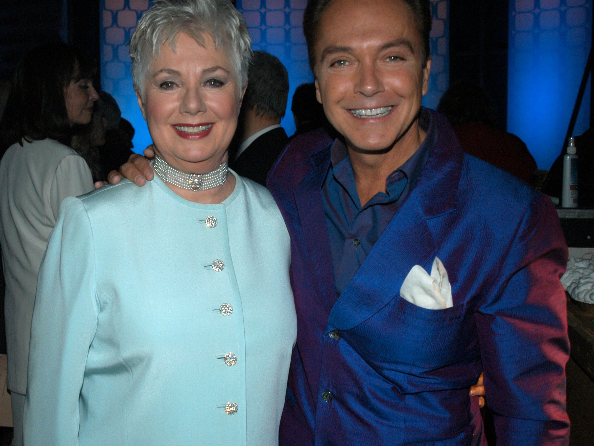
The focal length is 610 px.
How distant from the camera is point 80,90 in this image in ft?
8.31

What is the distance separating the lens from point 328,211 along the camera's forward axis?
60.7 inches

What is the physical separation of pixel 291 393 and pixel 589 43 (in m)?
7.11

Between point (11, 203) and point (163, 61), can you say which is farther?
point (11, 203)

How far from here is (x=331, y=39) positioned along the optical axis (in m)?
1.47

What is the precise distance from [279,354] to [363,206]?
1.38 feet

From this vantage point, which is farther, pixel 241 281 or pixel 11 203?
pixel 11 203

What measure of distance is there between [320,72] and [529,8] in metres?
6.72

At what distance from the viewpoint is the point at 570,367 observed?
7.48ft

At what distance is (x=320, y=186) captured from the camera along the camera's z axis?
1579 mm

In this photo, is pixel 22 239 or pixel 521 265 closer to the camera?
pixel 521 265

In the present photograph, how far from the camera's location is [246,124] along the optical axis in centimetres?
279

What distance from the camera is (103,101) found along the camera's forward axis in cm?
455

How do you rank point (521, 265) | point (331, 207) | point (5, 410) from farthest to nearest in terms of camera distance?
point (5, 410)
point (331, 207)
point (521, 265)

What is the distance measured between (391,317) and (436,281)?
0.12 meters

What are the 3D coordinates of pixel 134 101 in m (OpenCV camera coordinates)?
(-2.06, -1.54, 7.64)

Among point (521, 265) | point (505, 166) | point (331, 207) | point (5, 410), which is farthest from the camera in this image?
point (505, 166)

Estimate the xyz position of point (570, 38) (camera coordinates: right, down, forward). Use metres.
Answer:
(3.19, -2.16, 7.23)

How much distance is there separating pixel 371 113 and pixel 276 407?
728mm

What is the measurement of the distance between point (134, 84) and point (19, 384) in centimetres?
133

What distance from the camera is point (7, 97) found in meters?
2.84

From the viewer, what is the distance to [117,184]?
4.55 ft

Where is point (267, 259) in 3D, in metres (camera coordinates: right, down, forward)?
(-0.07, 0.09, 1.45)
